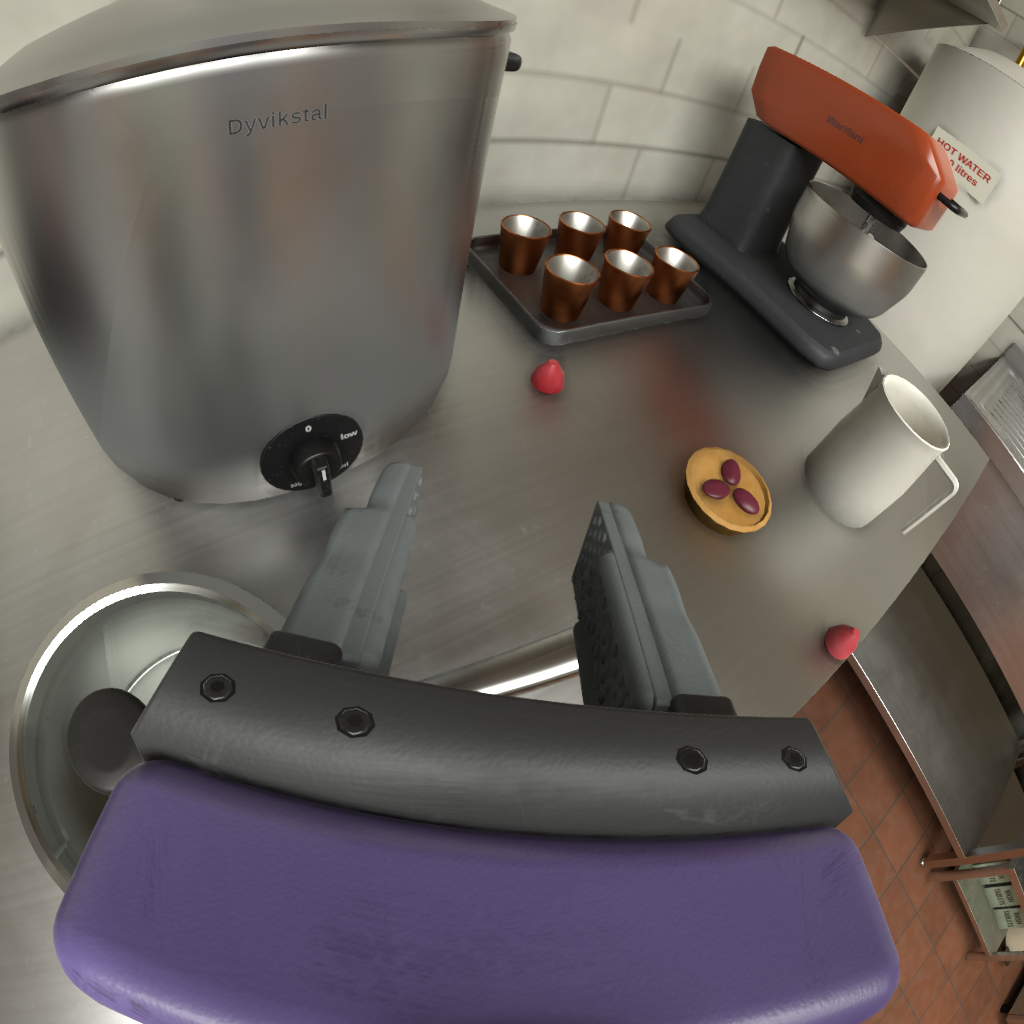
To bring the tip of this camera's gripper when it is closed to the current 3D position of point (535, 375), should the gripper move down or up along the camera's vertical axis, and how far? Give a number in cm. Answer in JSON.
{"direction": "up", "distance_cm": 12.4}

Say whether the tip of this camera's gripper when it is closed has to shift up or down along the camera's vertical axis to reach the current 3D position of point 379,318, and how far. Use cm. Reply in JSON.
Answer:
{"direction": "up", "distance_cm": 11.0}

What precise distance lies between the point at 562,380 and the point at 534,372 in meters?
0.026

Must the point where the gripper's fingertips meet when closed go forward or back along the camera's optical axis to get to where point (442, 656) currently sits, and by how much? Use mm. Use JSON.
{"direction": "forward", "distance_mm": 173}

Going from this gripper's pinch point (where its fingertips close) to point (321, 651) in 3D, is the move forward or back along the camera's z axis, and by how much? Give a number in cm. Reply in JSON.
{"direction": "back", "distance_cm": 7.8}

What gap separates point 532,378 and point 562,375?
1.06 inches

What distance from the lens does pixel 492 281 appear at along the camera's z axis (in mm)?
524

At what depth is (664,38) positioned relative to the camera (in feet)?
1.664

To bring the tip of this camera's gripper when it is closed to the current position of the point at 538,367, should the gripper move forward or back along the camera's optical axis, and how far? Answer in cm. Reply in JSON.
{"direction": "forward", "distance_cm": 30.1}

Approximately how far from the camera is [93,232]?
14.8cm

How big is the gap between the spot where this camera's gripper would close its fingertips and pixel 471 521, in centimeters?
23.1

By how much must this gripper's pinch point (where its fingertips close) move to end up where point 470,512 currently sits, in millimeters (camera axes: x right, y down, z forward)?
(-27, -3, 234)

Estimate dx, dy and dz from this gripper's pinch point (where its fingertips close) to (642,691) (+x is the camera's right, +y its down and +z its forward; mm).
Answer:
(26, 28, -67)

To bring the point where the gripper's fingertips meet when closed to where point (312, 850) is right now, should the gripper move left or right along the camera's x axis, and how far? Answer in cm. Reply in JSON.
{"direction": "left", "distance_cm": 1.6}

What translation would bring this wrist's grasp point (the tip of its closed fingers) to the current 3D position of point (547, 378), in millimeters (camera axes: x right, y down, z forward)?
(34, -120, 296)

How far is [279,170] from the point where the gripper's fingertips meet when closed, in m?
0.167

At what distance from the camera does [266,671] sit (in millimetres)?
60

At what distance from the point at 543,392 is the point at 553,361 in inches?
1.15

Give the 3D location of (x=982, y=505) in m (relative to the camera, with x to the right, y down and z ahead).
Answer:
(0.961, -0.013, 0.778)

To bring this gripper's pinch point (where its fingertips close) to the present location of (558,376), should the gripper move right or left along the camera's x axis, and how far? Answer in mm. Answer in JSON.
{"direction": "right", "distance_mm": 44}
